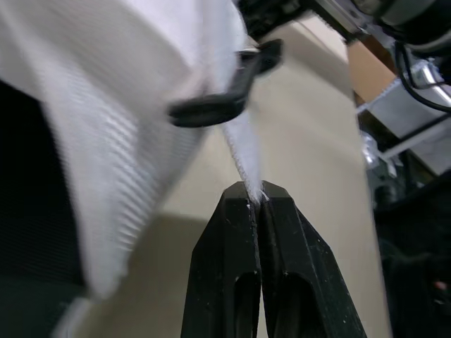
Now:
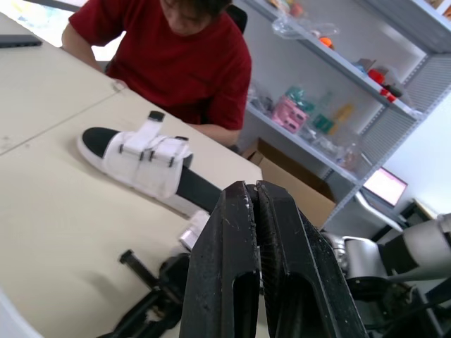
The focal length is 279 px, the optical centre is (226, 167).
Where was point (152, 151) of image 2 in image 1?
out of view
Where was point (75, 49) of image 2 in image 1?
out of view
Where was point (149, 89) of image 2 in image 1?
out of view
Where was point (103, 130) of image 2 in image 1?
out of view
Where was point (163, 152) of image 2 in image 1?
out of view
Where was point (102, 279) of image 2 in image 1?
out of view
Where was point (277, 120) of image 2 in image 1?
out of view
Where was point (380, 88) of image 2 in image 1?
out of view
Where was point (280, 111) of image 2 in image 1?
out of view
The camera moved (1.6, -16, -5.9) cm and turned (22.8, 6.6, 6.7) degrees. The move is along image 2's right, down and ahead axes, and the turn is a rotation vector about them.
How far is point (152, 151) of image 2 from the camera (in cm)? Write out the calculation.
Match in image 1: out of view, so can't triangulate
Estimated depth ≈ 37.8 cm
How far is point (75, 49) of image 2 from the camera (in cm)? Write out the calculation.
Match in image 1: out of view, so can't triangulate
Estimated depth ≈ 83.0 cm
